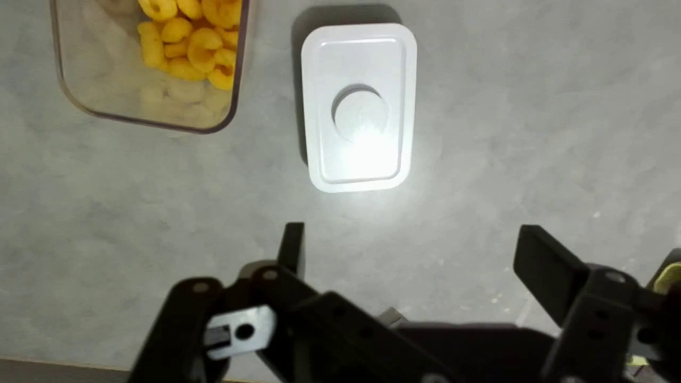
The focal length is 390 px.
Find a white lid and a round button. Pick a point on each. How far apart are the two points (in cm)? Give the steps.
White lid: pixel (358, 60), depth ≈ 38.0 cm
Round button: pixel (360, 113), depth ≈ 40.3 cm
Difference across the image ≈ 4.7 cm
Depth difference = 40.3 − 38.0 = 2.3 cm
Distance = √(difference across the image² + depth difference²) = √(4.7² + 2.3²) = 5.2 cm
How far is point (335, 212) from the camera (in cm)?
45.2
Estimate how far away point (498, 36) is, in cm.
38.5
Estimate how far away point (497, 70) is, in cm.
40.0
